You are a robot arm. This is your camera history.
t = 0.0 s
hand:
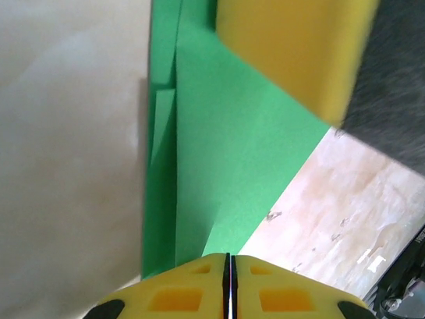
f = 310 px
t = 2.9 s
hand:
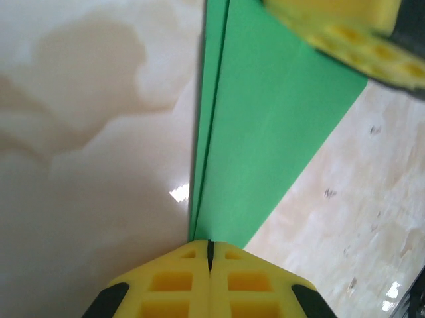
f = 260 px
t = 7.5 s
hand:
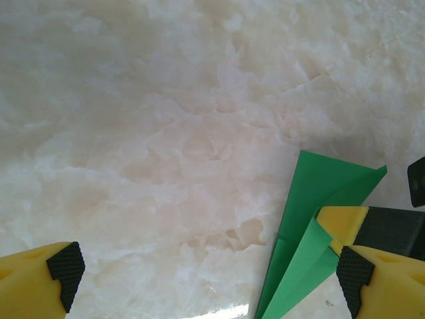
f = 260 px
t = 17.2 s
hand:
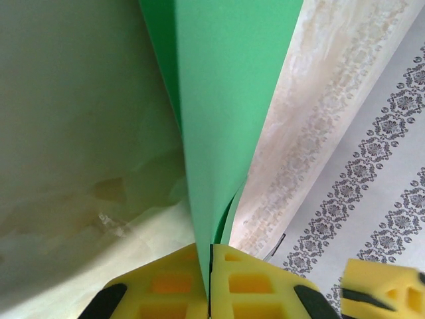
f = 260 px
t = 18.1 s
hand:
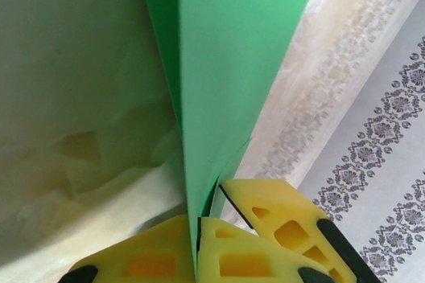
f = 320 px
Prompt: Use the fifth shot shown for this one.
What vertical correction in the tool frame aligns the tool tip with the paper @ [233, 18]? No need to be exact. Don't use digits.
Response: Up two inches

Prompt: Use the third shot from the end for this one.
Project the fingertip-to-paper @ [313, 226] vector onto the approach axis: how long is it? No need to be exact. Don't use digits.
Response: Five inches

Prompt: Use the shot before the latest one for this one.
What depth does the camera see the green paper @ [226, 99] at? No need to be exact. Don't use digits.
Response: Three inches

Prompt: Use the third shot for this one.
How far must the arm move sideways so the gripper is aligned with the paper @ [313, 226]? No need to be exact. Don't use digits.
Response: Right four inches

